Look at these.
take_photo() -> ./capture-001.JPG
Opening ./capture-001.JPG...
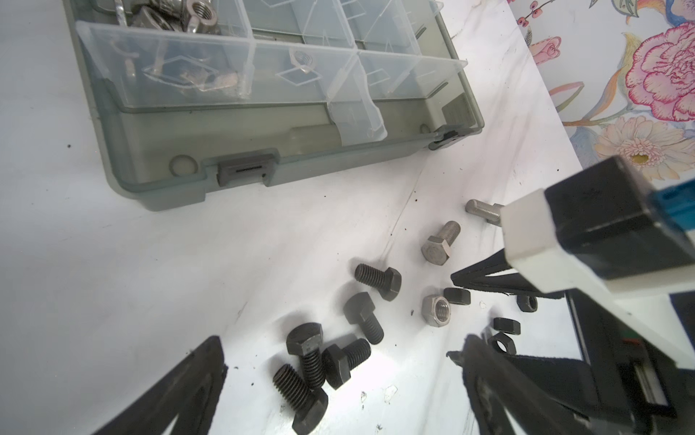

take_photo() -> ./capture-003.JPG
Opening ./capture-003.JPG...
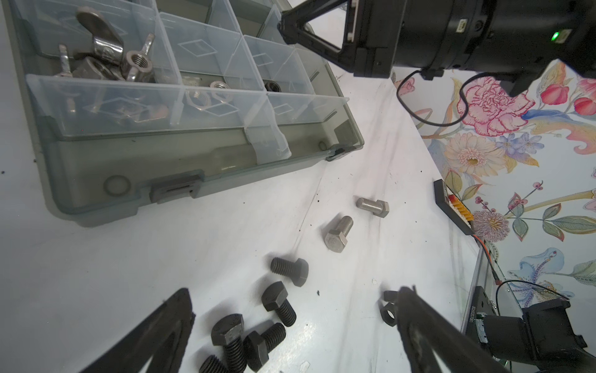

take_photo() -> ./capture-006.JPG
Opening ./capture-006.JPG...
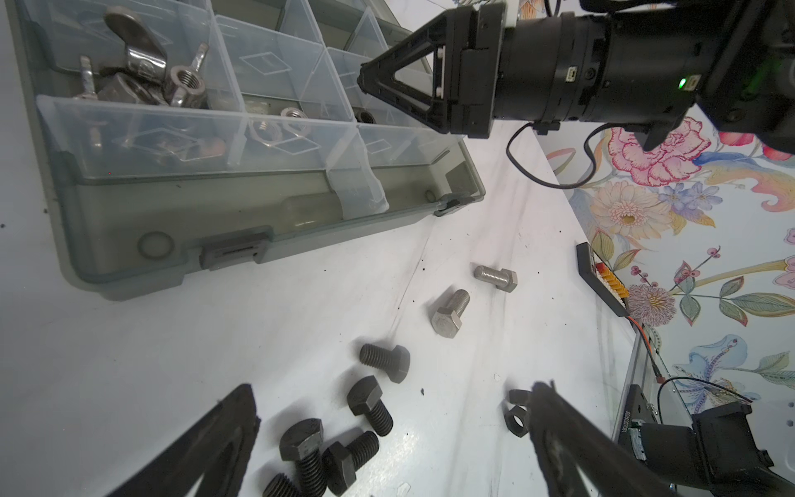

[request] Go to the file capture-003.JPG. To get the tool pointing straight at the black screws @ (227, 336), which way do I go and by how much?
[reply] 4.6 centimetres left / 6.7 centimetres down.
